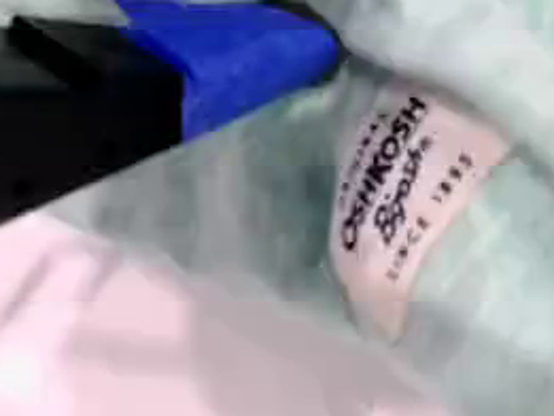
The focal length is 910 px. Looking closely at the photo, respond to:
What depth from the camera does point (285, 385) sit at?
14.9 cm

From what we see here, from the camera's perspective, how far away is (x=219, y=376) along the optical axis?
15.7 cm

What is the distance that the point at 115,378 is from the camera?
0.563 feet

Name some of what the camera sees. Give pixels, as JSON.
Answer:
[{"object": "sewn neck label", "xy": [408, 194]}]

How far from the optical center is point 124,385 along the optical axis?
0.170 m

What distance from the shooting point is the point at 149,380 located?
16.7 centimetres
